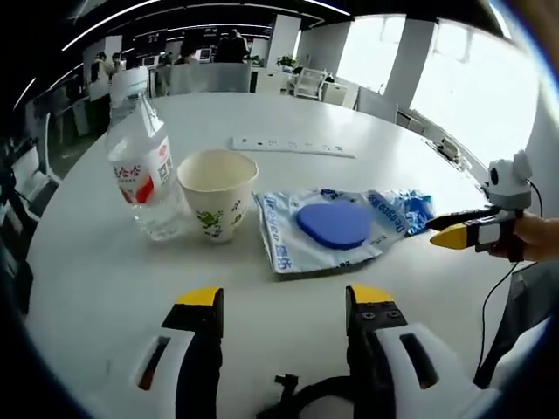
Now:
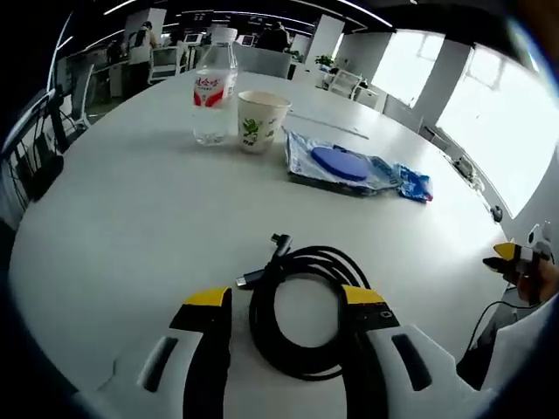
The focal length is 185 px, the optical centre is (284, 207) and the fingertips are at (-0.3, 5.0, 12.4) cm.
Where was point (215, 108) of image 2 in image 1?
[150, 205]
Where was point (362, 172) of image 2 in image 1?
[364, 229]
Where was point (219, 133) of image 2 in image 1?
[172, 220]
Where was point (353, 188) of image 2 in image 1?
[358, 264]
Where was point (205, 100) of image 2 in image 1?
[135, 196]
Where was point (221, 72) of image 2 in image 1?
[137, 153]
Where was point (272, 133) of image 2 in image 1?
[239, 217]
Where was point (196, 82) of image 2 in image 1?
[115, 172]
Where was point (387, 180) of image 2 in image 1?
[393, 229]
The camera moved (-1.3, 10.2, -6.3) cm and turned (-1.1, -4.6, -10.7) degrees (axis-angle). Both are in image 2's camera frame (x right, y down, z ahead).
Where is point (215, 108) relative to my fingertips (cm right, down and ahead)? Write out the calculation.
In image 1: (150, 205)
Lens distortion: too large to triangulate
Depth by eye ≈ 20.3 cm
Right of the camera ≈ -9.0 cm
Down from the camera ≈ -12.8 cm
From the fingertips = (right, down, depth) − fingertips = (-9.0, -12.8, 20.3) − (-0.3, 5.0, 12.4) = (-8.7, -17.8, 7.9) cm
Between the fingers? no
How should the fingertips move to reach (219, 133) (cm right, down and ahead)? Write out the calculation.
In image 1: (172, 220)
Lens distortion: too large to triangulate
Depth by eye ≈ 24.1 cm
Right of the camera ≈ -9.4 cm
Down from the camera ≈ -10.8 cm
From the fingertips = (right, down, depth) − fingertips = (-9.4, -10.8, 24.1) − (-0.3, 5.0, 12.4) = (-9.1, -15.8, 11.7) cm
Between the fingers? no
